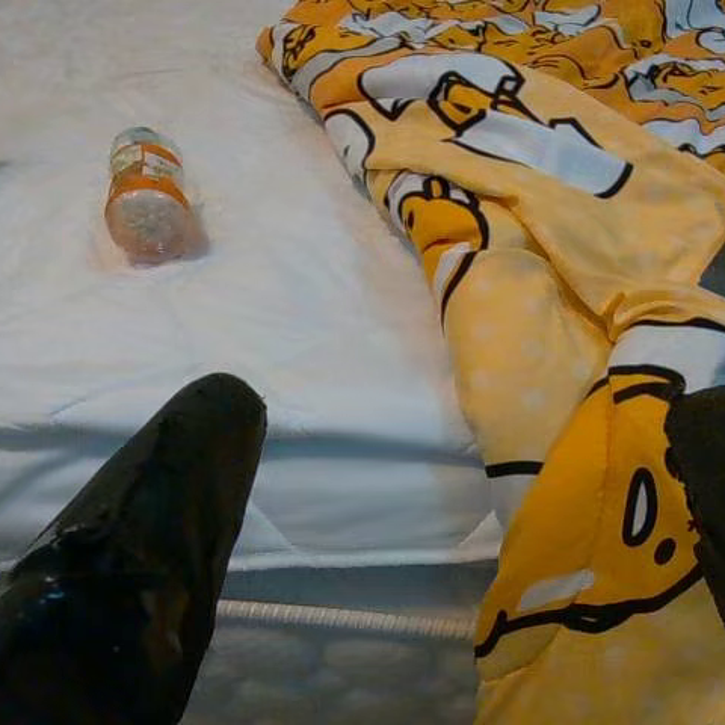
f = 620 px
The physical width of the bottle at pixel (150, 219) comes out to 5.1 cm.
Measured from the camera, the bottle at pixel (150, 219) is 42.2 cm away.
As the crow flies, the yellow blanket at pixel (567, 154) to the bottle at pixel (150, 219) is 29.0 cm.
